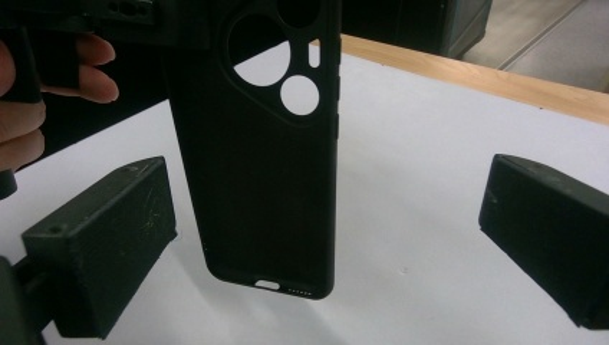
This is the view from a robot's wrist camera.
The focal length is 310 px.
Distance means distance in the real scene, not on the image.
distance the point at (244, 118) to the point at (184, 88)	3.0 centimetres
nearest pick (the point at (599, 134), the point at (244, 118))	The point at (244, 118)
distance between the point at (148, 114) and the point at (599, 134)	51.5 centimetres
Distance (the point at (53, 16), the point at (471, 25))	194.9 centimetres
